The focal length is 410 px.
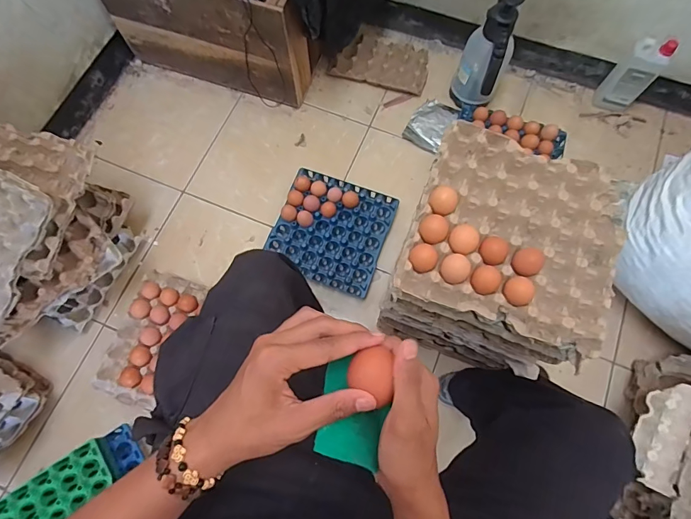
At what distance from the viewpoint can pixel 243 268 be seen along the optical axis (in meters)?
0.578

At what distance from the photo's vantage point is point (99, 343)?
103.9cm

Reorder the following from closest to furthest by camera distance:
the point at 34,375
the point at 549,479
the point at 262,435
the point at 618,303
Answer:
the point at 262,435 < the point at 549,479 < the point at 34,375 < the point at 618,303

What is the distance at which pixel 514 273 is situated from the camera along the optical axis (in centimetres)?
59.1

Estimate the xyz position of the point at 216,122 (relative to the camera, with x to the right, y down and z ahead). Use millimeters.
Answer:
(-391, -414, 1229)

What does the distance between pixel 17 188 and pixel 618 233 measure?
1041mm

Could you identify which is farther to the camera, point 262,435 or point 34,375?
point 34,375

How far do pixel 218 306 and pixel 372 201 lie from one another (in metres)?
0.665

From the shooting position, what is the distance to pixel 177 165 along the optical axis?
1.185 meters

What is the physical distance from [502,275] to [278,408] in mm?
414

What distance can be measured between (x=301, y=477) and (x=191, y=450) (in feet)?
0.577

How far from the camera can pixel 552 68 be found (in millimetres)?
1252

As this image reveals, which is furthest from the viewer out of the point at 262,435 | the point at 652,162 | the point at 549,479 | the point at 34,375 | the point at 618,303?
the point at 652,162

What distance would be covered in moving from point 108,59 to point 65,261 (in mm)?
687

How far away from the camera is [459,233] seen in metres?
0.610

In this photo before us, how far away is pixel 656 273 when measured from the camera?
34.40 inches

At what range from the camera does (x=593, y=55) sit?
1173mm

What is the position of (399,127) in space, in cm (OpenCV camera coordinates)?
(16.3, -39.9, 123.1)

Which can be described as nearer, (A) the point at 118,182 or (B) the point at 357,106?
(A) the point at 118,182

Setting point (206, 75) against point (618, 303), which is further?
point (206, 75)

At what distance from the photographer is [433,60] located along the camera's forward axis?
52.10 inches

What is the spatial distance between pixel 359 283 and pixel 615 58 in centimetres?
96.9

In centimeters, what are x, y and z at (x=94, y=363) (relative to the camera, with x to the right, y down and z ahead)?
(-63.9, 26.5, 103.3)
